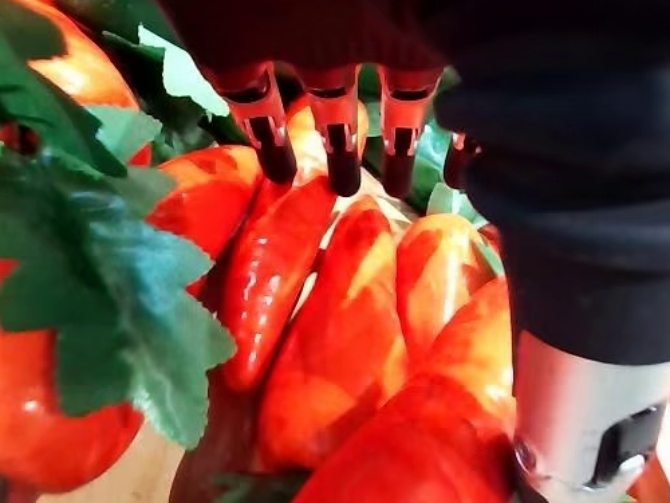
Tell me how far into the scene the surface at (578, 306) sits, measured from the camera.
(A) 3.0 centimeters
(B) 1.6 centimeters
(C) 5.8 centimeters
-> (C) 5.8 centimeters
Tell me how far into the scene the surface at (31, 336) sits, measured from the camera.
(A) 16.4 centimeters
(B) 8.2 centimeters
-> (B) 8.2 centimeters
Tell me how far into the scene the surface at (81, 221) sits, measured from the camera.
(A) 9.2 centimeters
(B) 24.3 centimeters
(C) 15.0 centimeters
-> (A) 9.2 centimeters
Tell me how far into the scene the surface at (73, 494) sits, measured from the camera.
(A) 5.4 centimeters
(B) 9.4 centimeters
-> (B) 9.4 centimeters
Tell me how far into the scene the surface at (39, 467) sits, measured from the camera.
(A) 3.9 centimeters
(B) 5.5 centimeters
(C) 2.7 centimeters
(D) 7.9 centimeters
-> (D) 7.9 centimeters
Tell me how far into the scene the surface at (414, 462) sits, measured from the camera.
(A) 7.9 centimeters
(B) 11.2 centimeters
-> (A) 7.9 centimeters
